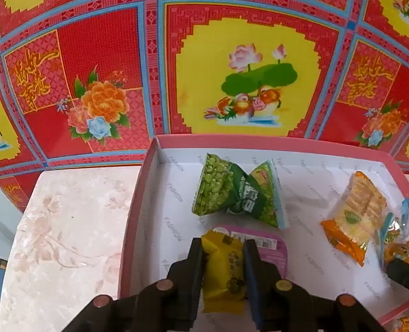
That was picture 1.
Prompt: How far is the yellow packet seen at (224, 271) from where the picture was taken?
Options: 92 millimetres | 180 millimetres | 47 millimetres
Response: 92 millimetres

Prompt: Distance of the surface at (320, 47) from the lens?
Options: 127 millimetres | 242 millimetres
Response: 127 millimetres

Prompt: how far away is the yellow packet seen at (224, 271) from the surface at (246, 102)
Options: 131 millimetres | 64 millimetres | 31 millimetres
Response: 131 millimetres

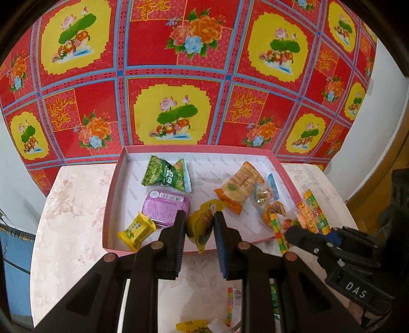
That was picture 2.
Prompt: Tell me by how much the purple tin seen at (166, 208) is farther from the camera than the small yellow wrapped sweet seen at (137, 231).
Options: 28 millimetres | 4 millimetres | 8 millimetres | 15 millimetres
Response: 28 millimetres

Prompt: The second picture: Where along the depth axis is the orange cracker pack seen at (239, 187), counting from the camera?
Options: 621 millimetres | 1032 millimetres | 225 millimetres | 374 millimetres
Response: 225 millimetres

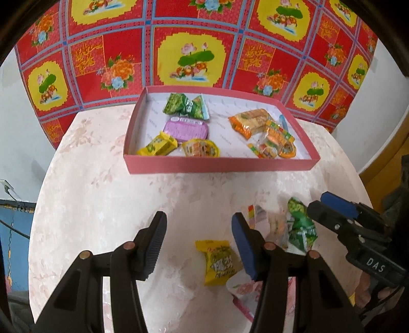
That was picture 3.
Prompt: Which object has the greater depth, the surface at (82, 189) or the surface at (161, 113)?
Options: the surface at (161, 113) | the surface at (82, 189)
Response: the surface at (161, 113)

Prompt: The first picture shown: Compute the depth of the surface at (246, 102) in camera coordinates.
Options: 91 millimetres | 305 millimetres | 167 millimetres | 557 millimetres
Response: 167 millimetres

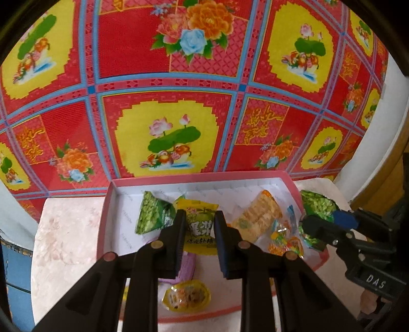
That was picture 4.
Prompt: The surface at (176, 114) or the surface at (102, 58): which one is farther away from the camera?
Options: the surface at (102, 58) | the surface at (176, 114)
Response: the surface at (176, 114)

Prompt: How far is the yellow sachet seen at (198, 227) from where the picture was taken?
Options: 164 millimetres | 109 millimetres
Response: 109 millimetres

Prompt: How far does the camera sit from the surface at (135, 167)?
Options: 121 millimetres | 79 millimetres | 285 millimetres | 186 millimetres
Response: 186 millimetres

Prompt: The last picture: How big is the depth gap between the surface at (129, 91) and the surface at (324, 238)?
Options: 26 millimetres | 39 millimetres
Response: 26 millimetres

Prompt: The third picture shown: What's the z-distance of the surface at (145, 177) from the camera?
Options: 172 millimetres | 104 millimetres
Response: 172 millimetres

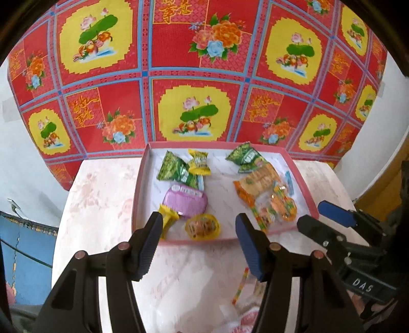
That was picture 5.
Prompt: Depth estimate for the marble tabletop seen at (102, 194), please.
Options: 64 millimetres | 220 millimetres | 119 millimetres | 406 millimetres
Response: 220 millimetres

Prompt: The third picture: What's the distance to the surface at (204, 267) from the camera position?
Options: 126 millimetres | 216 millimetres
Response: 126 millimetres

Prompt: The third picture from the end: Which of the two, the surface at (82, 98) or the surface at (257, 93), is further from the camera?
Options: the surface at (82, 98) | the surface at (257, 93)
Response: the surface at (257, 93)

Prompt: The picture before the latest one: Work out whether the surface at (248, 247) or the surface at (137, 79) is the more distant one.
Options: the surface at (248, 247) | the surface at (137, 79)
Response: the surface at (137, 79)

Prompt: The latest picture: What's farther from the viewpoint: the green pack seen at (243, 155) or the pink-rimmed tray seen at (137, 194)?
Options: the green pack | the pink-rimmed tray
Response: the green pack

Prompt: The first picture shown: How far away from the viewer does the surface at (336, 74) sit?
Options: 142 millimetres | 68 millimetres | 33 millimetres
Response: 142 millimetres

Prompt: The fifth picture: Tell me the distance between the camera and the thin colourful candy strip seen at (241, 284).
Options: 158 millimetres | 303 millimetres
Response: 158 millimetres

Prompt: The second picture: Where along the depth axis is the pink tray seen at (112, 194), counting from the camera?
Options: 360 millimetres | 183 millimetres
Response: 183 millimetres

